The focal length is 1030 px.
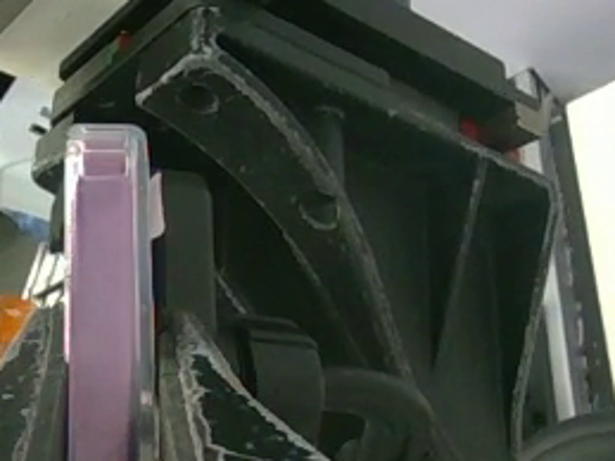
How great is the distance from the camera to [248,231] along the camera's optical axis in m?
0.228

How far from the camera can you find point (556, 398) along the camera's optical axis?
1.920 ft

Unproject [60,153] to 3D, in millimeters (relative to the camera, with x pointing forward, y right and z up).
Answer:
(219, -54, 17)

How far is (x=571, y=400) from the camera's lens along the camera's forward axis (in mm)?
581

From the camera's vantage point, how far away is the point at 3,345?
0.721 metres

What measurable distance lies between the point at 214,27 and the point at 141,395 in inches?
3.62

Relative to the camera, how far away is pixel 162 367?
0.390 feet

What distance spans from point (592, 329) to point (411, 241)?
402 mm

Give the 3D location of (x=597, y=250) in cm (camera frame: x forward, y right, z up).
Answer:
(63.8, 16.5, -1.1)

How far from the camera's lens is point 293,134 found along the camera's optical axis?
0.646ft

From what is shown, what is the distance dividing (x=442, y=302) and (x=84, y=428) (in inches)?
4.87

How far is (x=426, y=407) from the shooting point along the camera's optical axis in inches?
8.45

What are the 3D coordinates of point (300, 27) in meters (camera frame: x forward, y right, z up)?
(0.203, -0.002, 0.040)

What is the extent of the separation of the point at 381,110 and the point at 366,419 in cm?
6.3

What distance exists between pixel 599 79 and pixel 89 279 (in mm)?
716

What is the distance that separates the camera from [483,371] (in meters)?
0.232

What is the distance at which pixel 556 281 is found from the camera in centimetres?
64.3

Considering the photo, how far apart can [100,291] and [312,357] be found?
0.327ft
